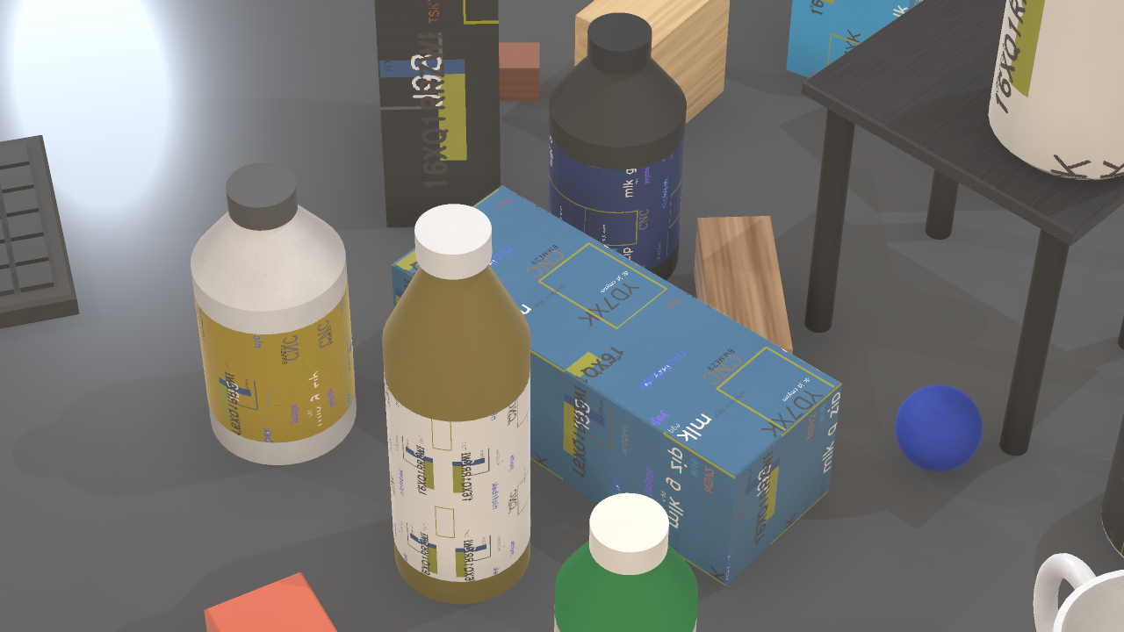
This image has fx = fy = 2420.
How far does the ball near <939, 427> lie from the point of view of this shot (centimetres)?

108.4 cm.

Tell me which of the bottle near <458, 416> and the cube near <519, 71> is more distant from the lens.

The cube.

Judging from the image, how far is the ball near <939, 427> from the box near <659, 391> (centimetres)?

13.3 cm.

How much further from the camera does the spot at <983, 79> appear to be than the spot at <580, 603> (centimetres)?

15.8 cm.

